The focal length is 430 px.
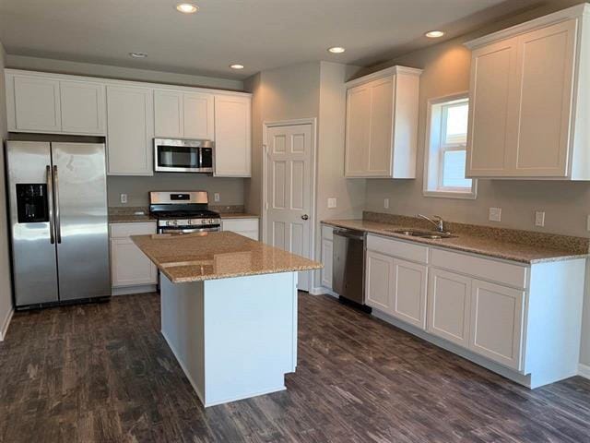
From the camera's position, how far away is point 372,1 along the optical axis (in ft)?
10.5

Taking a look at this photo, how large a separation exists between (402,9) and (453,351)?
279 centimetres

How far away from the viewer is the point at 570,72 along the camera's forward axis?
2.79 m

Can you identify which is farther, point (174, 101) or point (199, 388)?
point (174, 101)

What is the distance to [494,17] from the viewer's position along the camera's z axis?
3.53m

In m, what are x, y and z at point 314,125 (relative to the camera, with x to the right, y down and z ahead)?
(0.23, -1.13, 5.00)

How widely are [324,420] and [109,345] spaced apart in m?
2.06

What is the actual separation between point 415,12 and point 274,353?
2.84m

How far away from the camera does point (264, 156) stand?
219 inches

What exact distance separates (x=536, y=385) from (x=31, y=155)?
192 inches

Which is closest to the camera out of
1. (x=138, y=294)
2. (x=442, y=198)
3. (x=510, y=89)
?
(x=510, y=89)

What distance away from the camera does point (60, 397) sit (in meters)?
2.76

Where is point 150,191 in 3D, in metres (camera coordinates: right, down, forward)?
(-1.92, -0.40, 5.65)

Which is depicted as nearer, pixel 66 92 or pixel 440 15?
pixel 440 15

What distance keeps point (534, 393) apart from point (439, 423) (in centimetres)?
84

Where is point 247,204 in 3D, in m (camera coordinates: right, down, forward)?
(-0.68, -0.25, 6.12)

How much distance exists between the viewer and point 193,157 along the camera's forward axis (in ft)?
18.3

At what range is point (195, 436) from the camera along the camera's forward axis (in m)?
2.36

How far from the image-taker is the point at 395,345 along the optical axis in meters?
3.67

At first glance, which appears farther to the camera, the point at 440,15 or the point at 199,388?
the point at 440,15

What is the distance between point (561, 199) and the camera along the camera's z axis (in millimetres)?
3170

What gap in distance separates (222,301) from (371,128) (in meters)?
2.88

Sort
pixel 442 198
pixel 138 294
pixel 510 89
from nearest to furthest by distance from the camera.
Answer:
1. pixel 510 89
2. pixel 442 198
3. pixel 138 294
